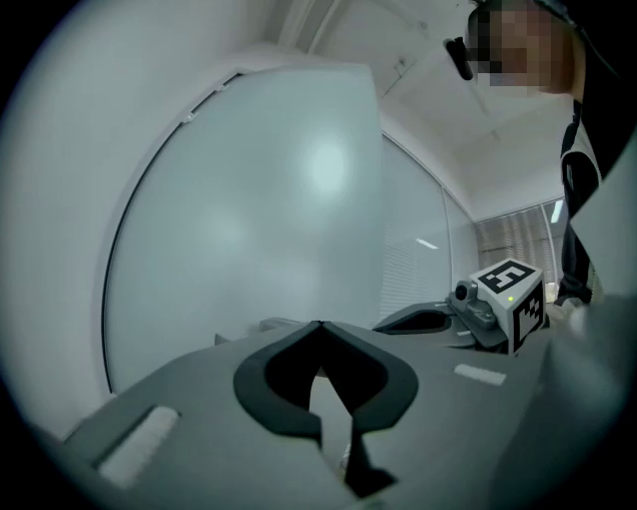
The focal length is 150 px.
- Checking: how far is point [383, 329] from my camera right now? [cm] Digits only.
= 15.2
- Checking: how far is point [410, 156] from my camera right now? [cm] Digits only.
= 104.2
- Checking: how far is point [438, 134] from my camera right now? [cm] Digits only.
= 157.5
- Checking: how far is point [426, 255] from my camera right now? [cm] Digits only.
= 91.9
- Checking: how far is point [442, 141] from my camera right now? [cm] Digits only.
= 159.5
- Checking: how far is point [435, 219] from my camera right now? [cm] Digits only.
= 104.8
